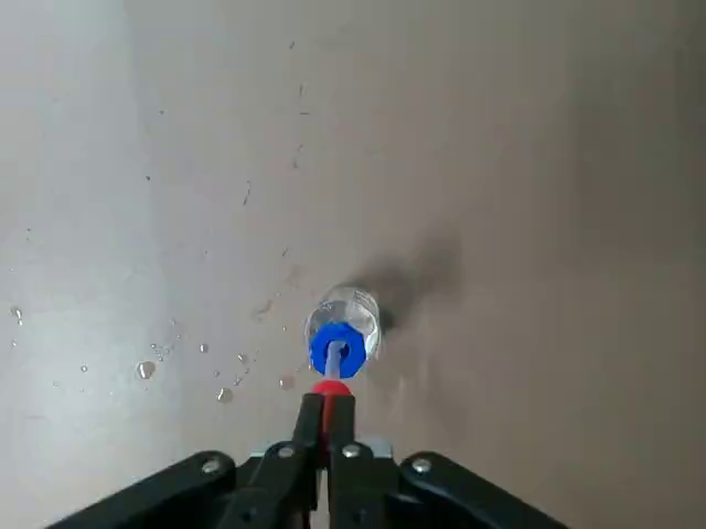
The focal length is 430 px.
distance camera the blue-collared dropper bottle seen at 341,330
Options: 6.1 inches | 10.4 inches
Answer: 10.4 inches
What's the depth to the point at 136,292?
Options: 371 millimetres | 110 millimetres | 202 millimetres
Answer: 371 millimetres
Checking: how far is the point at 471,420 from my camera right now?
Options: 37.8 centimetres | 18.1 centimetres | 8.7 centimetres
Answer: 37.8 centimetres
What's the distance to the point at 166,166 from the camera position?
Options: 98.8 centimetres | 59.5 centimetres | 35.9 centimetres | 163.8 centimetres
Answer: 35.9 centimetres
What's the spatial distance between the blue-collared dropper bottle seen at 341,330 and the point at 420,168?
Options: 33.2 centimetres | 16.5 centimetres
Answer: 16.5 centimetres
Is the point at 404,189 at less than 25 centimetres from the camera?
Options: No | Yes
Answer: No
